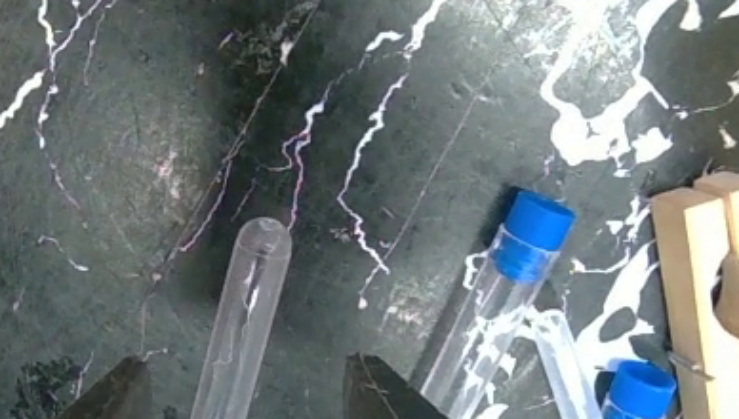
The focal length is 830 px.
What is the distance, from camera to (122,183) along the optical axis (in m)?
0.180

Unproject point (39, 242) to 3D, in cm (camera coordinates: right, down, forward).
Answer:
(-7.6, 0.8, 18.2)

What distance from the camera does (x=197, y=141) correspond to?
178mm

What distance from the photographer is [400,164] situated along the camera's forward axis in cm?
18.2

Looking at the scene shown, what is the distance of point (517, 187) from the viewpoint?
0.607ft

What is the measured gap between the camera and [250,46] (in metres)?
0.173

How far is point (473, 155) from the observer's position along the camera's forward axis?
182 mm

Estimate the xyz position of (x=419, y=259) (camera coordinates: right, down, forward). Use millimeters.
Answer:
(11, 12, 189)

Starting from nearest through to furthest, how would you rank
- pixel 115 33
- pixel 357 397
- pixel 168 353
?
pixel 357 397, pixel 115 33, pixel 168 353

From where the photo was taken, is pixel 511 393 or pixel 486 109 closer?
pixel 486 109

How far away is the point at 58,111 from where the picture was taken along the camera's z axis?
17.4 centimetres

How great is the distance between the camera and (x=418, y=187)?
184mm

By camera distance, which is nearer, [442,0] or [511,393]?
[442,0]

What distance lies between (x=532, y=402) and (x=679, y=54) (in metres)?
0.084

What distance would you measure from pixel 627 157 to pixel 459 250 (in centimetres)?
4.0

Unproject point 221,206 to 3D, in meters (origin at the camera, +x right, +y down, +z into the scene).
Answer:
(-0.033, -0.001, 0.182)

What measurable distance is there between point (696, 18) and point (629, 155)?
0.029 metres

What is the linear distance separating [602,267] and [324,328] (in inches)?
2.50

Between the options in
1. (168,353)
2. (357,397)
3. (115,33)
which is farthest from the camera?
(168,353)

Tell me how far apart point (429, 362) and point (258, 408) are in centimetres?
4.3

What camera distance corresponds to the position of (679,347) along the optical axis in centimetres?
19.2

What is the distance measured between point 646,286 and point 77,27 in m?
0.137
